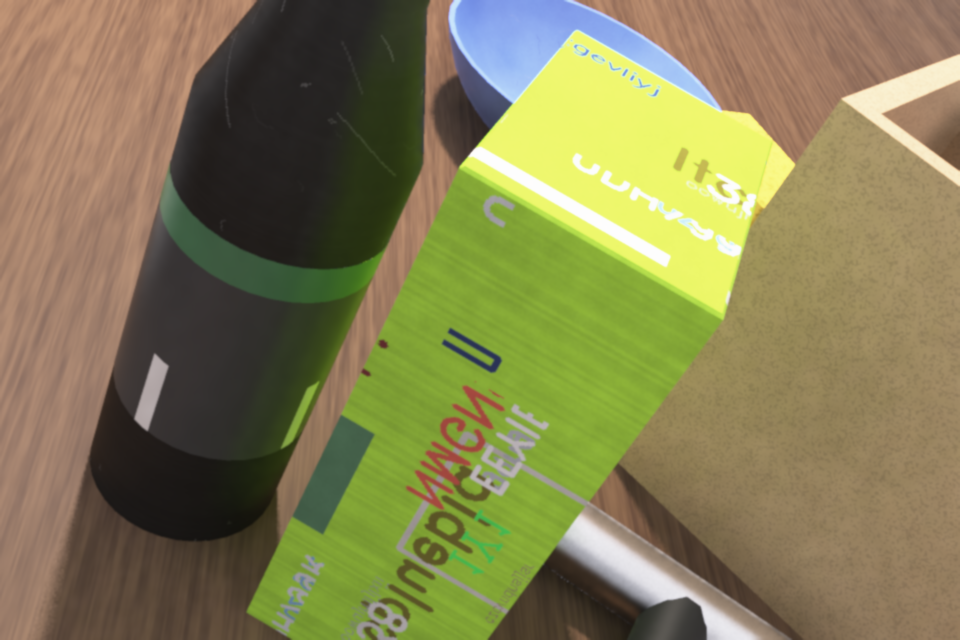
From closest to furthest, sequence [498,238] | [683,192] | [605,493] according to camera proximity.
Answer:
[498,238] → [683,192] → [605,493]

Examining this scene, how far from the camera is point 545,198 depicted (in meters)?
0.231

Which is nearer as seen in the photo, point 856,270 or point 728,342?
point 856,270

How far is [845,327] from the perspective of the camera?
36.8 centimetres

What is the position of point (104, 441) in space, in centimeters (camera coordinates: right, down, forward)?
(-11.2, 3.6, 33.0)

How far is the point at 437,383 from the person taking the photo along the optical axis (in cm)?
25.9

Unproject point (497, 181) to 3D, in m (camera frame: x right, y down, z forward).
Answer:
(0.004, -0.029, 0.228)

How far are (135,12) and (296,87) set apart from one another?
33.9 cm

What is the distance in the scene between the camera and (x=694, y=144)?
0.917 ft

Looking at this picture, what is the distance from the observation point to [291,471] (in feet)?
1.228

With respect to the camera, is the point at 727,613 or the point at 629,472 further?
the point at 629,472

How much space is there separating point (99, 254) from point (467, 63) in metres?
0.217

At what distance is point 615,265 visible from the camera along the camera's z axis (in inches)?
8.95

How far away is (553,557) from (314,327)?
135 millimetres

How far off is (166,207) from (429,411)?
8.5cm

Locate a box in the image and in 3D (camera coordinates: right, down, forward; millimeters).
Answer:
(520, 353), at (9, 7, 247)

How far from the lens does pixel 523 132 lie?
248 mm

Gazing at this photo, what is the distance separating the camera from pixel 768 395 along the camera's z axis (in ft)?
1.290
